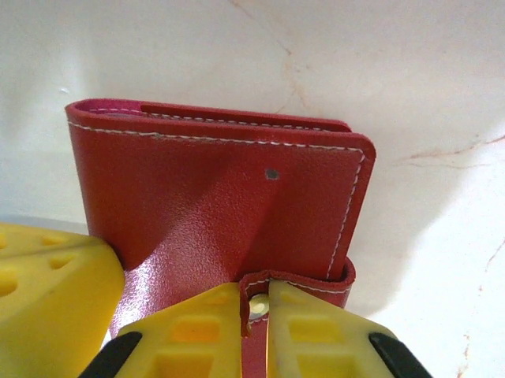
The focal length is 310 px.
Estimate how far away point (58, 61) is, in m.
0.081
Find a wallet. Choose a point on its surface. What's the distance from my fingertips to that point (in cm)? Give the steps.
Where the fingertips would meet: pixel (255, 299), depth ~ 9.4 cm
Wallet: pixel (206, 197), depth ~ 7.7 cm
Ahead = object depth - fingertip depth = 7.7 - 9.4 = -1.7 cm
Right of the fingertips ~ -1.2 cm
Down from the fingertips ~ -3.2 cm
Distance = sqrt(ahead**2 + right**2 + down**2) = sqrt((-1.7)**2 + (-1.2)**2 + (-3.2)**2) = 3.8 cm
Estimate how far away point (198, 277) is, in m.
0.089
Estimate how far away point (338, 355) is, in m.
0.058
